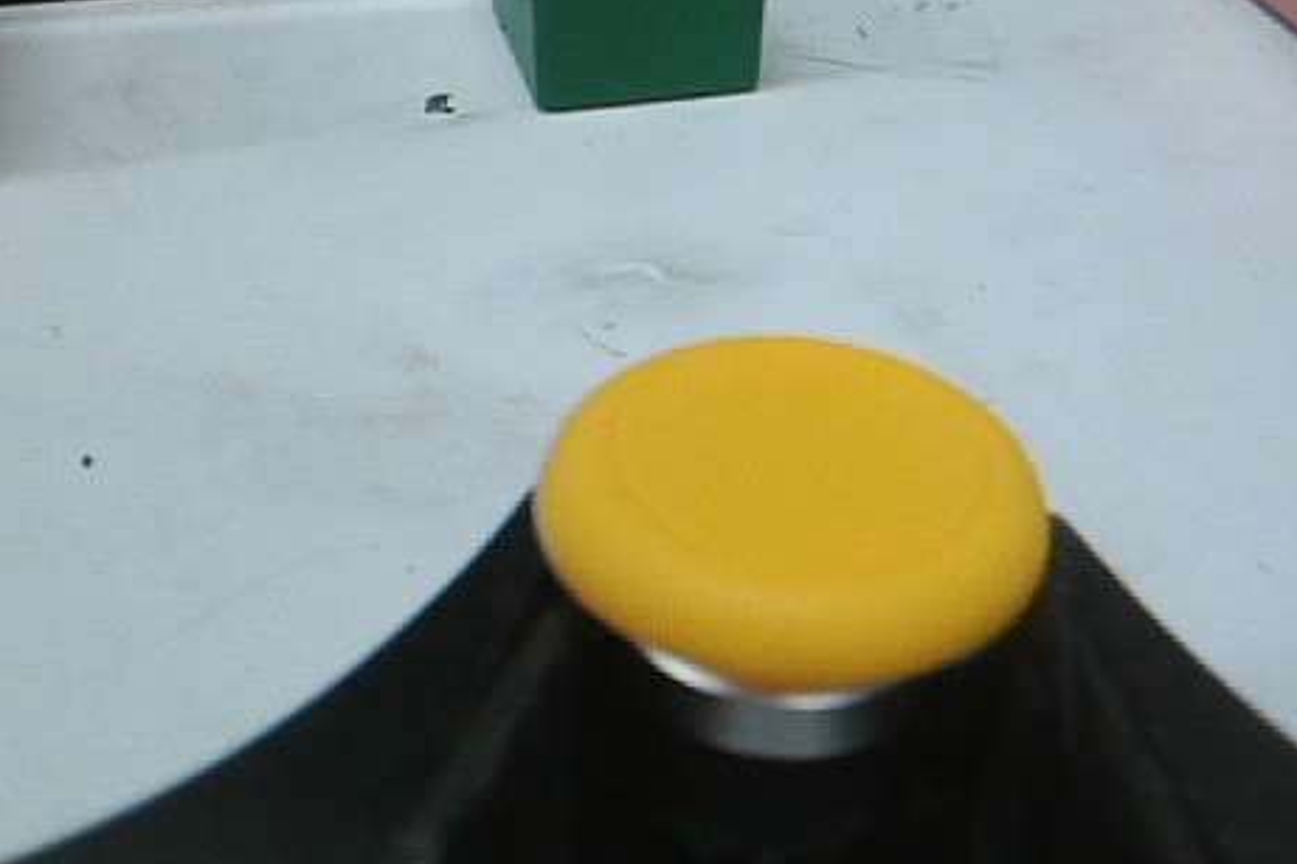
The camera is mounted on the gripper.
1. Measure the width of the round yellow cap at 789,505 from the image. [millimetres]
approximately 39 millimetres
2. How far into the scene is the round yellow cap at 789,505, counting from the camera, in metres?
approximately 0.102 metres
